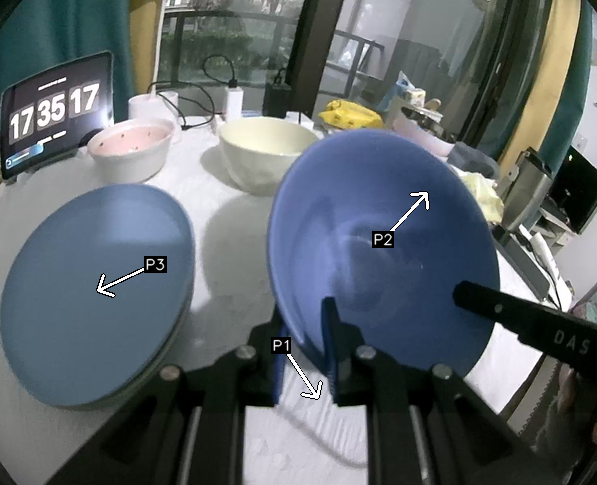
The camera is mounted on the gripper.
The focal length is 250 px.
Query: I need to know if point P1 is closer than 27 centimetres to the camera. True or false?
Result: True.
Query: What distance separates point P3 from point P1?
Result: 18.4 centimetres.
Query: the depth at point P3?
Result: 14.8 centimetres.
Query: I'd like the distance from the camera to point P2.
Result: 17.5 centimetres.
